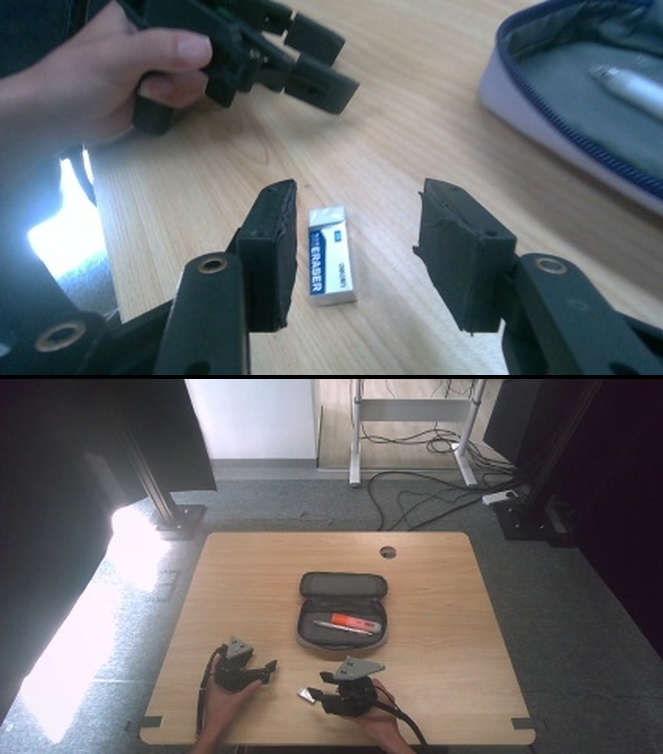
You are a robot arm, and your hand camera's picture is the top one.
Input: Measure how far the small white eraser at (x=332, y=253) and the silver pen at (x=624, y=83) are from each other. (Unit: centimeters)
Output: About 17.2 cm
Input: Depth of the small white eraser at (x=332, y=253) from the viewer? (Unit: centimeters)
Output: About 14.5 cm
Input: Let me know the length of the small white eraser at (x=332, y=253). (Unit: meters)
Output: About 0.044 m
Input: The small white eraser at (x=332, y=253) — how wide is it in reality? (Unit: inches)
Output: About 0.7 in
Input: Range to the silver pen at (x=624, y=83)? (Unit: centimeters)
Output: About 17.2 cm
